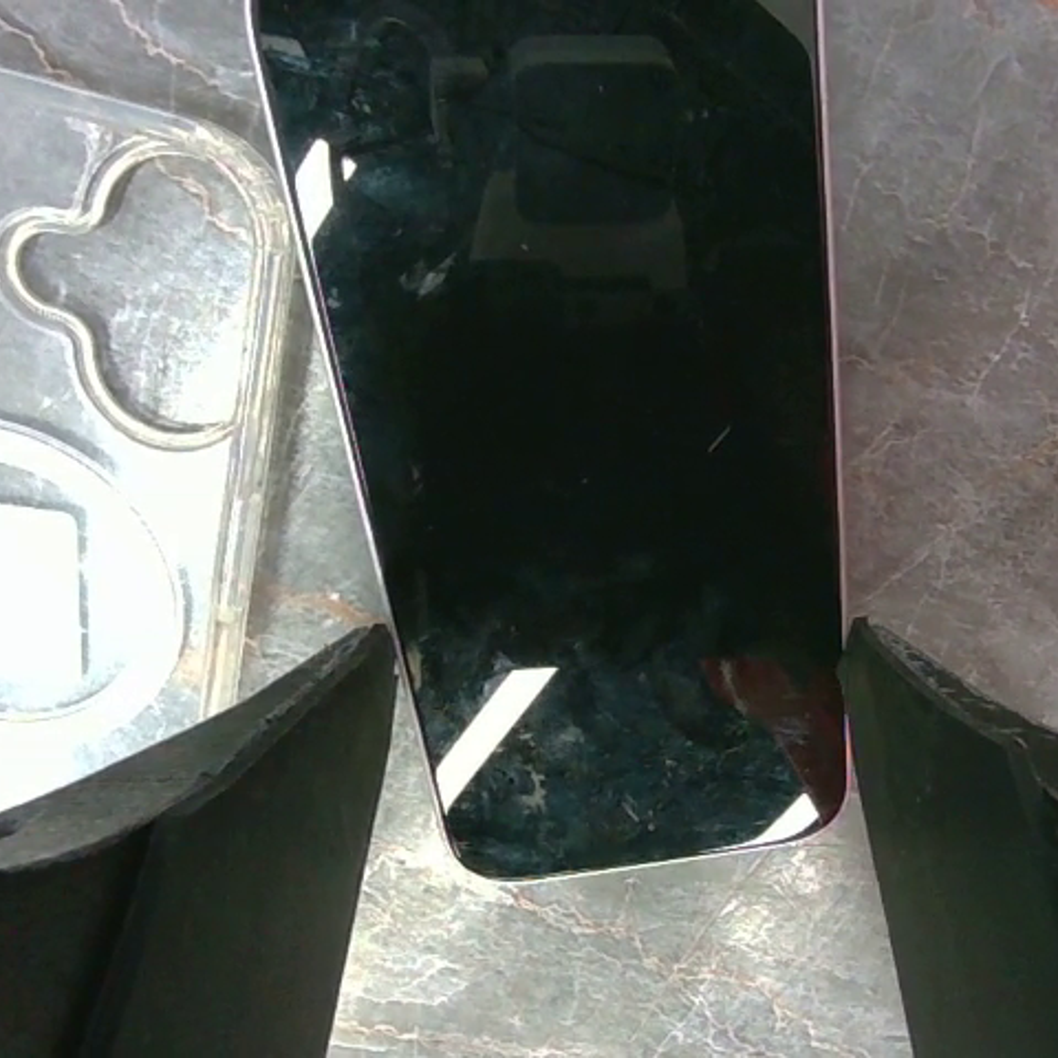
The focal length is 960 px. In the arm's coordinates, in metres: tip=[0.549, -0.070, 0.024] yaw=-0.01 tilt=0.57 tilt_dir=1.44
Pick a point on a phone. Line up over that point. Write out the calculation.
Phone: at (549, 153)
Where the gripper would land: (619, 642)
Gap right in the picture ≈ -0.010 m
Gap up in the picture ≈ 0.072 m
Picture right, in the arm's axes = (cos(yaw), sin(yaw)) = (cos(-0.01), sin(-0.01)) = (1.000, -0.010)
Picture up, in the arm's axes = (-sin(yaw), cos(yaw)) = (0.010, 1.000)
Move = gap right · picture right + gap up · picture up = -0.010 · (1.000, -0.010) + 0.072 · (0.010, 1.000) = (-0.009, 0.072) m
Target = tip + move = (0.549, -0.070) + (-0.009, 0.072) = (0.540, 0.002) m
Length of the move = √((-0.009)² + 0.072²) = 0.073 m
Already lined up (within 0.02 m)? 0.073 ≥ 0.02, so no
